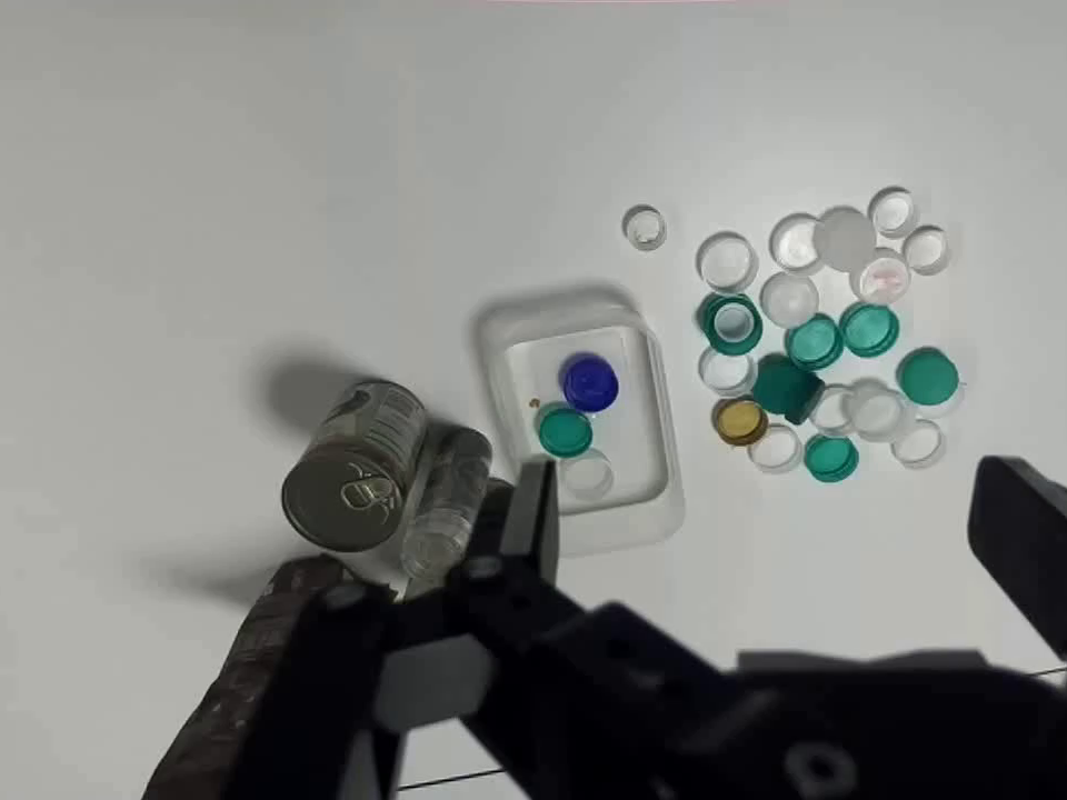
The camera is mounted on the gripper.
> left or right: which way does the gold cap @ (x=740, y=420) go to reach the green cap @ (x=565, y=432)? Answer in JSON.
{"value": "left"}
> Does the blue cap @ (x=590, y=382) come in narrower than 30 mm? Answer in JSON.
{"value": false}
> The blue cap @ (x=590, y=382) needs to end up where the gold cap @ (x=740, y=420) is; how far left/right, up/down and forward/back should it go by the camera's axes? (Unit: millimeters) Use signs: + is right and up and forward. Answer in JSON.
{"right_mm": 114, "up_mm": -28, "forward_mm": 26}
